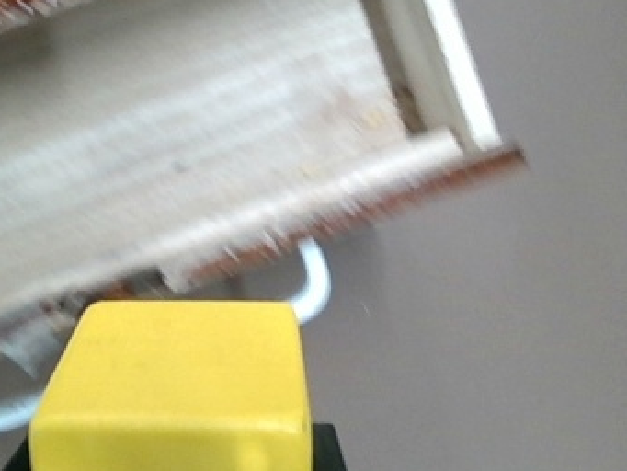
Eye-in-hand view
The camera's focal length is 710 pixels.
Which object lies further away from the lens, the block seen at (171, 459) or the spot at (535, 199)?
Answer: spot at (535, 199)
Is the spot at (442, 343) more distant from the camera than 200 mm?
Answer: yes
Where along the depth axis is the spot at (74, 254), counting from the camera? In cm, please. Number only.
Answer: 31.2
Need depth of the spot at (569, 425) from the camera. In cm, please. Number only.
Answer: 48.5
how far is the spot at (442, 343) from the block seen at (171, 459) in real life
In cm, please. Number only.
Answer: 36.2
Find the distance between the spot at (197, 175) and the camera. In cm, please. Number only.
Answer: 31.9
